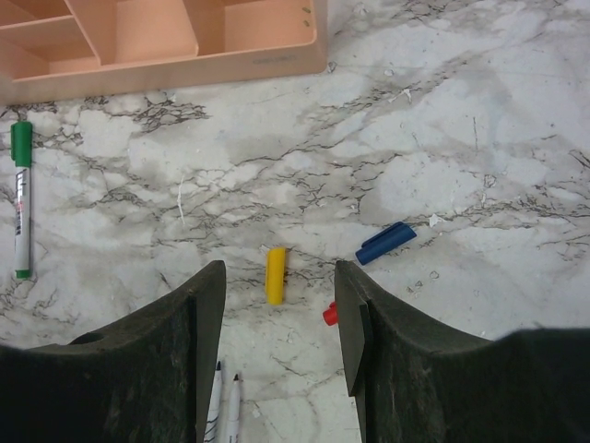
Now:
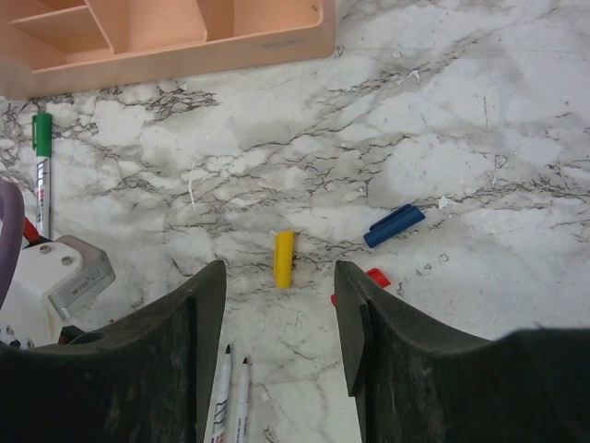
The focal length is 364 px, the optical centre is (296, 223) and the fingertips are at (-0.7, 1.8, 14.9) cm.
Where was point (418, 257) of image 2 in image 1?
[409, 274]
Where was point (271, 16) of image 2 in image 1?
[263, 31]
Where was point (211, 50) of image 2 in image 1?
[201, 63]
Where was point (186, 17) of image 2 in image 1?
[176, 31]
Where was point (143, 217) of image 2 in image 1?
[130, 231]
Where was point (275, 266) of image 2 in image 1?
[267, 282]
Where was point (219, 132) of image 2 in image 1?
[210, 146]
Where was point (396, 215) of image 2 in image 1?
[388, 232]
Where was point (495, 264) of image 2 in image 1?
[484, 281]
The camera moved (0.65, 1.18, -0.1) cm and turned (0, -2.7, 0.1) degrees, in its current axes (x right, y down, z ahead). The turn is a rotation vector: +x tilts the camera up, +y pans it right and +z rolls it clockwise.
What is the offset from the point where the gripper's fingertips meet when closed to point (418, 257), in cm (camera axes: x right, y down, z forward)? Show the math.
Same point in image 1: (409, 274)
Lens distortion: small
Corrected for the turn = (409, 274) rotated by (0, 2.7, -0.1) degrees = (428, 275)
Parallax in y = 275 − 257 = 18 px
Pixels from centre = 275 − 223 = 52 px
Depth = (focal length × move down − pixels from centre × move ahead) / parallax = (364 × 1.18 − 52 × (-0.1)) / 18 = (429.52 − (-5.2)) / 18 = 434.72 / 18 = 24.2 cm
Right of the camera = (x − centre x) × depth / focal length = (418 − 296) × 24.2 / 364 = 8.1 cm
Down from the camera = (y − centre y) × depth / focal length = (257 − 223) × 24.2 / 364 = 2.3 cm
From the fingertips = (right, down, depth) − fingertips = (8.1, 2.3, 24.2) − (-0.7, 1.8, 14.9) = (8.8, 0.5, 9.3) cm
Between the fingers? no
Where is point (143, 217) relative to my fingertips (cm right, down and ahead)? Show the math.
Same point in image 1: (130, 231)
Lens distortion: small
Corrected for the turn = (130, 231) rotated by (0, 2.7, -0.1) degrees = (150, 231)
Parallax in y = 231 − 217 = 14 px
Pixels from centre = 231 − 223 = 8 px
Depth = (focal length × move down − pixels from centre × move ahead) / parallax = (364 × 1.18 − 8 × (-0.1)) / 14 = (429.52 − (-0.8)) / 14 = 430.32 / 14 = 30.7 cm
Right of the camera ≈ -13.1 cm
Down from the camera ≈ -0.5 cm
From the fingertips = (right, down, depth) − fingertips = (-13.1, -0.5, 30.7) − (-0.7, 1.8, 14.9) = (-12.4, -2.3, 15.8) cm
Between the fingers? no
